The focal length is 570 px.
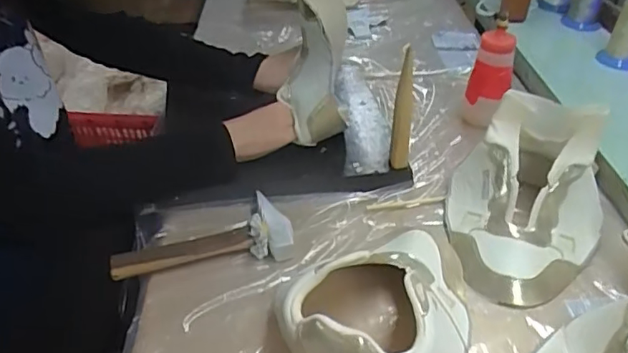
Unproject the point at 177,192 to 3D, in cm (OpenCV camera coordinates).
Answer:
(-15.3, 1.9, 64.2)

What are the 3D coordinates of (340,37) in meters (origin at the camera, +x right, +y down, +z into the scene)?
(0.036, -0.185, 0.760)

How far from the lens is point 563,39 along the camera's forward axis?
1064mm

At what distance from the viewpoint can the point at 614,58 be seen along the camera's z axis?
90.8 centimetres

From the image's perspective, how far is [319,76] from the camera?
69.3 cm

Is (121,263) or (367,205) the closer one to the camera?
(121,263)

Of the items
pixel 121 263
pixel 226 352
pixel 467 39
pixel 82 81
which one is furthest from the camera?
pixel 82 81

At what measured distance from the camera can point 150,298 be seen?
0.545 meters

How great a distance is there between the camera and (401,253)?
55.4cm

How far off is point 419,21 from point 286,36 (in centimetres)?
30.6

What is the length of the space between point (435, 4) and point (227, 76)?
1.998 feet

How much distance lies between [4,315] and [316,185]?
0.398 meters

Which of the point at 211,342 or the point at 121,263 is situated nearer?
the point at 211,342

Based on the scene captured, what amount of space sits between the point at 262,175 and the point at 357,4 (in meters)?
0.576

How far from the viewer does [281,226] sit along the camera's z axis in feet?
1.946

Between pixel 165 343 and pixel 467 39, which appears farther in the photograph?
pixel 467 39

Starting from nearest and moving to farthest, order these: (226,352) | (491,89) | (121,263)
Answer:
(226,352), (121,263), (491,89)

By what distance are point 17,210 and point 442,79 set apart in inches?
24.71

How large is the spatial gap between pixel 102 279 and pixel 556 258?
0.511m

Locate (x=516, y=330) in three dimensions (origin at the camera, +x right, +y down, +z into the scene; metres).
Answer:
(0.189, 0.144, 0.520)

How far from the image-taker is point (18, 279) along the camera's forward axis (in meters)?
0.653

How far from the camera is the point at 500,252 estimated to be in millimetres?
568

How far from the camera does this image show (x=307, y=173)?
0.679m
